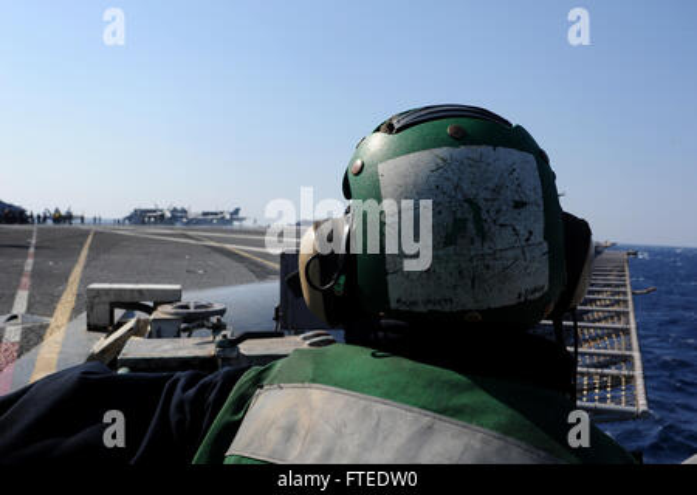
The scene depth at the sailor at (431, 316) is 60.2 cm.
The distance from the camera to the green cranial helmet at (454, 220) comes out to 58.8 cm.
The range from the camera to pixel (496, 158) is 60.6 cm.
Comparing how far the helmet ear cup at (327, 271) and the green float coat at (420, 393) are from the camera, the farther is the helmet ear cup.
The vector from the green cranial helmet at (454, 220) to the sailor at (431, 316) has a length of 10.0 cm.
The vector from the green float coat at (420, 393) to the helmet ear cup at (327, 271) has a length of 21.9 cm.
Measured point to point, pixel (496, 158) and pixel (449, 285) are 13.8 cm apart.
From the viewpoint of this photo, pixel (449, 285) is 59.7 cm away.
